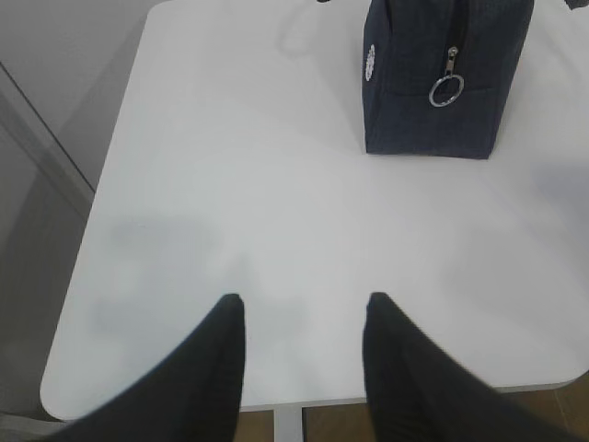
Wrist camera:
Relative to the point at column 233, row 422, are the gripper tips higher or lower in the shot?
higher
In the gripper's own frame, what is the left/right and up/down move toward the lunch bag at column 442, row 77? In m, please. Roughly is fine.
right by 0.12 metres, up by 0.04 metres
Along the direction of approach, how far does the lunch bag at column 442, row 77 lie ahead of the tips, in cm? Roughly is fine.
29 centimetres
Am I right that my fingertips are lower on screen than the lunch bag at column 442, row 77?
yes
